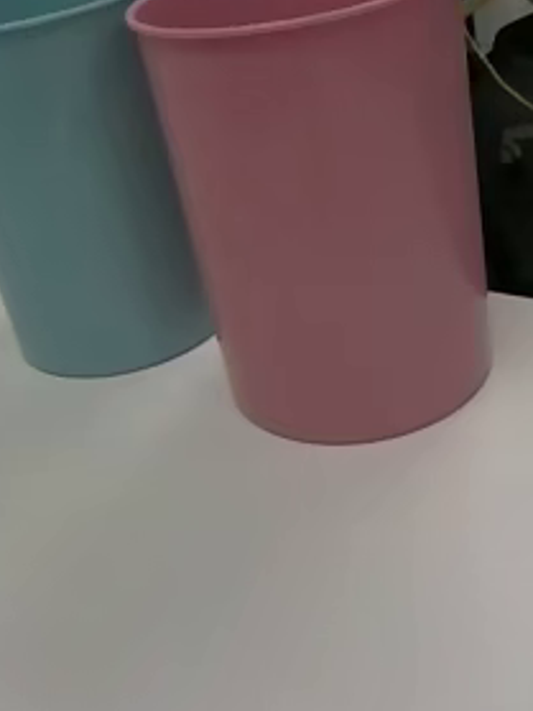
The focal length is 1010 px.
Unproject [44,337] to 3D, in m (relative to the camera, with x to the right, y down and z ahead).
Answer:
(-0.135, -0.012, 0.619)

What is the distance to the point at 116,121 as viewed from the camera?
0.54 meters

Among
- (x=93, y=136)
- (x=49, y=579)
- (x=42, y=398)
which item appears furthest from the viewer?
(x=42, y=398)

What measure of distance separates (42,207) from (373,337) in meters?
0.21

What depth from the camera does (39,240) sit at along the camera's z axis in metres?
0.57

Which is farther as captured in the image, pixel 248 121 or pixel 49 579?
pixel 49 579

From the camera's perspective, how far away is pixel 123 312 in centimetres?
59.8

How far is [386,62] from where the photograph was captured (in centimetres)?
41.4

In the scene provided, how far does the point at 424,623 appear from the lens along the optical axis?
41.6cm

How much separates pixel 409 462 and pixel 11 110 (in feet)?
0.90

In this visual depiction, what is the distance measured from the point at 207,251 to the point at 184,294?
120mm

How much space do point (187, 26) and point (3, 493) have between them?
0.26 m

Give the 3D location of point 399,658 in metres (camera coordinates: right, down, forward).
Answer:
(0.051, 0.115, 0.404)

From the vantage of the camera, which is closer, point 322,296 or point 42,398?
point 322,296

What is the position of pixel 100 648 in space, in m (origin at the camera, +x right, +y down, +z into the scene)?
(-0.069, 0.120, 0.437)

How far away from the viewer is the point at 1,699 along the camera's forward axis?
424 millimetres

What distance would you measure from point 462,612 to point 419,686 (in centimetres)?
3.8

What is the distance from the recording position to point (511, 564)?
0.43 m

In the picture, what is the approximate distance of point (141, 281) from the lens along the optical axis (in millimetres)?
592

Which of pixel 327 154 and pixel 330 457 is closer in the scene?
pixel 327 154

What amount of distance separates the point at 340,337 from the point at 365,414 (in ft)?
0.15

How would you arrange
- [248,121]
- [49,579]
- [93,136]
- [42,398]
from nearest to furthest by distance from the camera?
[248,121] < [49,579] < [93,136] < [42,398]

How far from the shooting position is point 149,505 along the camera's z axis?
0.51 m
